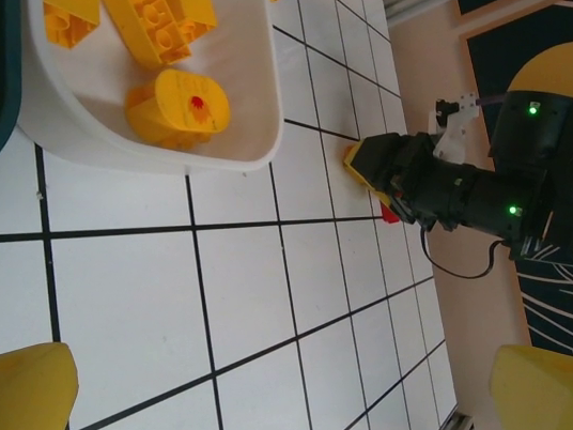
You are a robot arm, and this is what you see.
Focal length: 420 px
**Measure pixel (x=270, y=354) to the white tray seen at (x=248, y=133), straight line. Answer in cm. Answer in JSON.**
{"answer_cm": 17.3}

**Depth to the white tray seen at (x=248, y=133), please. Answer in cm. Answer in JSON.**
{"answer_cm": 28.9}

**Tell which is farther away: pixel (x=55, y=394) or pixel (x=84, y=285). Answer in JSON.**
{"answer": "pixel (x=84, y=285)"}

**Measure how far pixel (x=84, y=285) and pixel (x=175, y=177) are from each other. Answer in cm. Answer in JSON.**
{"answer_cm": 9.6}

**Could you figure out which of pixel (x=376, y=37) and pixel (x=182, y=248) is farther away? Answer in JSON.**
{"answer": "pixel (x=376, y=37)"}

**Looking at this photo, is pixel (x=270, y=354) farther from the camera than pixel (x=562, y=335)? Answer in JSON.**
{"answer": false}

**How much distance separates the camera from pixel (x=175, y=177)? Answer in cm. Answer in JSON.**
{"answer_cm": 28.8}

